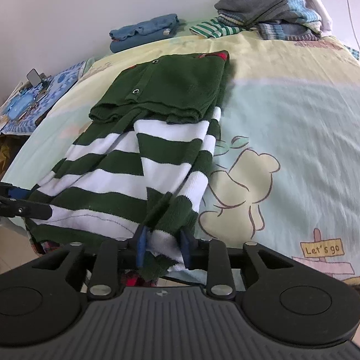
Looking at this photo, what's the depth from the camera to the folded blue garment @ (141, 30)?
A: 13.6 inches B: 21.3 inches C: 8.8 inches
B
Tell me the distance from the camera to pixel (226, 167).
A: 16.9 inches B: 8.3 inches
B
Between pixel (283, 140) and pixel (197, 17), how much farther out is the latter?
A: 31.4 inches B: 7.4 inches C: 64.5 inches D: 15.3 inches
D
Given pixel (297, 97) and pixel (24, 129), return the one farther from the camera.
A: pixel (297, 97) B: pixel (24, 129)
B
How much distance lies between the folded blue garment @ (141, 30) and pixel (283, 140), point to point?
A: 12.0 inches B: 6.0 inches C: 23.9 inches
C
